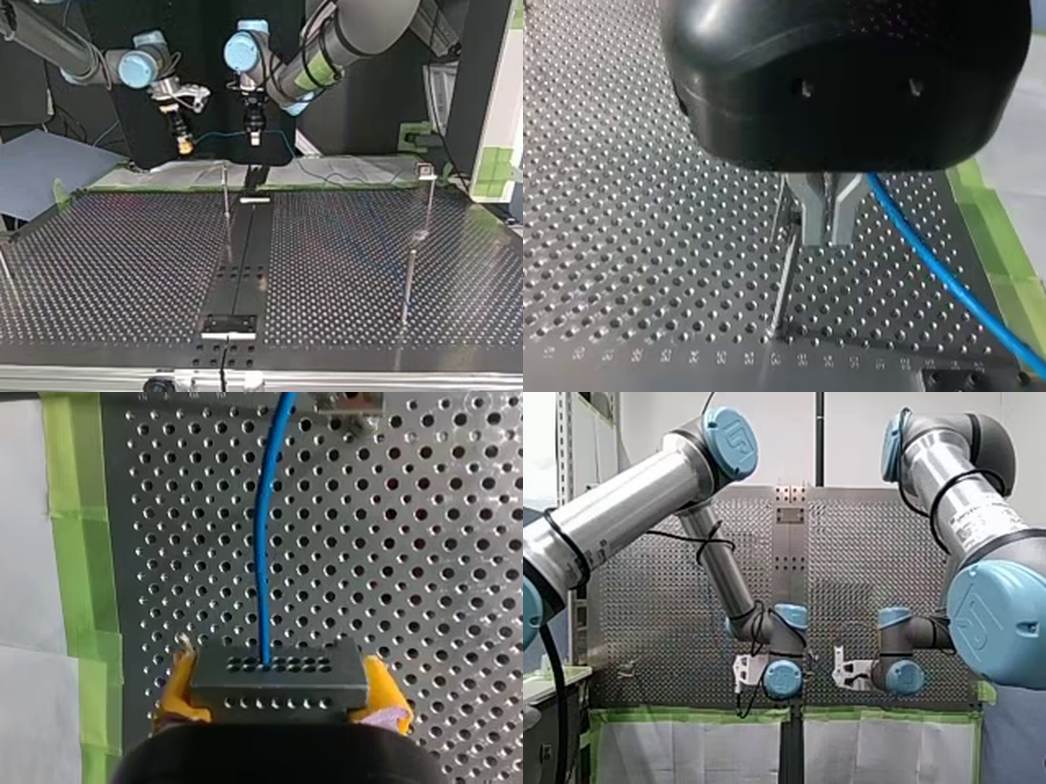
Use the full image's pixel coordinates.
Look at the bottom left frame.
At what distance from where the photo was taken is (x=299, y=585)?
36.4 centimetres

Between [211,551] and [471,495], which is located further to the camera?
[211,551]

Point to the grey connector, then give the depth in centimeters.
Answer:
(278,676), 11.1 centimeters

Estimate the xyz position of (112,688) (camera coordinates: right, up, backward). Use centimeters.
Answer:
(-12.8, -8.6, -42.3)

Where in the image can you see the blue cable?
(262,571)

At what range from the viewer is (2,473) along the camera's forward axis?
40.5 centimetres

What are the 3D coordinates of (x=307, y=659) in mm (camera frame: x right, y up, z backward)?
(11, -17, -117)

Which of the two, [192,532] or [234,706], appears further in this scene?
[192,532]

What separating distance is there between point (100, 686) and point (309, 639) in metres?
0.189

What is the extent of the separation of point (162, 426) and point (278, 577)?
13.8 cm

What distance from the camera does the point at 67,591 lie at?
1.355 feet

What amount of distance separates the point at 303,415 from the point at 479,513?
0.135m

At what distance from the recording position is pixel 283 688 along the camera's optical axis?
0.355 feet

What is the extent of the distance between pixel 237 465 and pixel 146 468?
0.071 meters

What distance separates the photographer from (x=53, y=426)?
385 millimetres

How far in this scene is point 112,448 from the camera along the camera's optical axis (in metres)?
0.377

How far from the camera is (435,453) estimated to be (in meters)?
0.323

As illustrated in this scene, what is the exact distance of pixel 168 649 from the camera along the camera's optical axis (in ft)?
1.322

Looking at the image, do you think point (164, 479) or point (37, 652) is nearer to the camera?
point (164, 479)
